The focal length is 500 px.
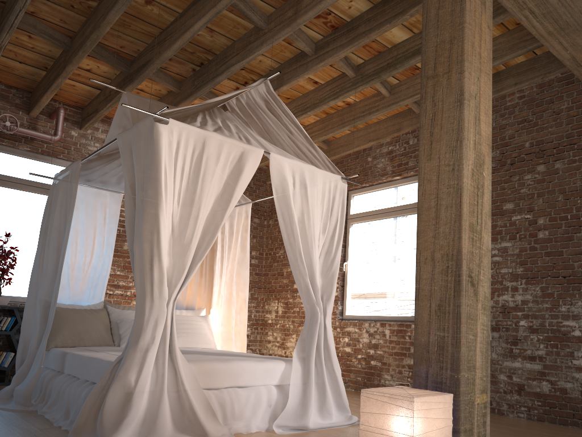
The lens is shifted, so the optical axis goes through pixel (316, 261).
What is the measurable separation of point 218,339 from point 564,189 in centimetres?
395

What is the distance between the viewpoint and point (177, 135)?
11.0 feet

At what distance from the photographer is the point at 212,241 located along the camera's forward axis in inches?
136

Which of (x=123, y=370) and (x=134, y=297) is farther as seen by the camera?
(x=134, y=297)

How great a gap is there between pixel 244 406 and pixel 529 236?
3.20m

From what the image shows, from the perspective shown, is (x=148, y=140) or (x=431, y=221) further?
(x=148, y=140)

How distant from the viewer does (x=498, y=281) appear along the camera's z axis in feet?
16.8

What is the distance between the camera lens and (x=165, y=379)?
10.3 feet

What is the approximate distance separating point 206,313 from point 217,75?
2681 millimetres

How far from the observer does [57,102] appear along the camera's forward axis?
6155 millimetres

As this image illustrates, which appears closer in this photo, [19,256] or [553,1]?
[553,1]

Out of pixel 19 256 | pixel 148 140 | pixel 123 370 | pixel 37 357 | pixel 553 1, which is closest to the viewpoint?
pixel 123 370

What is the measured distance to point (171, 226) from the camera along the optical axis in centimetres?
336

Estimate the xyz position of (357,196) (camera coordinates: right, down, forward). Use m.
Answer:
(0.57, -0.90, 6.90)

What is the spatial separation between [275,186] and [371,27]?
66.8 inches

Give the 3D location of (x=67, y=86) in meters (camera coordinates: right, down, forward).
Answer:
(-2.89, -2.03, 5.81)

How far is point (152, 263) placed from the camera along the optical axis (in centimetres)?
318

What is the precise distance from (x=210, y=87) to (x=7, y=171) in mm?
2656

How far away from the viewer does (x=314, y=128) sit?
260 inches

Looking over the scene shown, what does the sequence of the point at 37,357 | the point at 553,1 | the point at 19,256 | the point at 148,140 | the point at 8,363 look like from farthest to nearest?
the point at 19,256
the point at 8,363
the point at 37,357
the point at 553,1
the point at 148,140

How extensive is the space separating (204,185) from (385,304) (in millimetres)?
3468

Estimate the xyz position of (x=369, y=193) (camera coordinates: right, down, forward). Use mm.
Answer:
(718, -922, 6735)

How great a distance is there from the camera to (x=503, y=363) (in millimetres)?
4980
